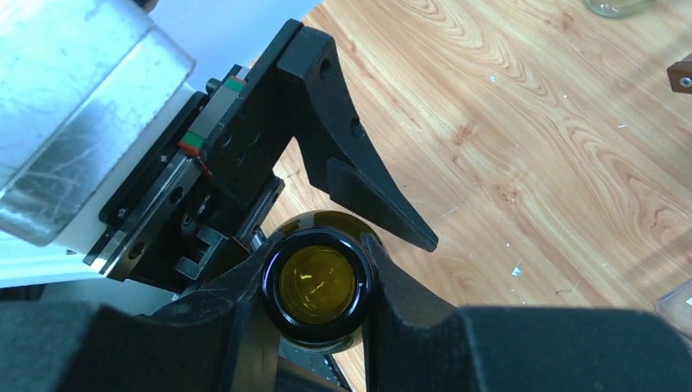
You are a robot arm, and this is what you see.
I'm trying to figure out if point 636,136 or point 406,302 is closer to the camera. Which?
Point 406,302.

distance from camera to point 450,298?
40.7 cm.

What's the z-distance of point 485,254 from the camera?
40.6 cm.

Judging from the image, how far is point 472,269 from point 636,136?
22.1 cm.

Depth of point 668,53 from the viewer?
39.6 cm.

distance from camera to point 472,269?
40.7 cm.

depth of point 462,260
41.2 cm.

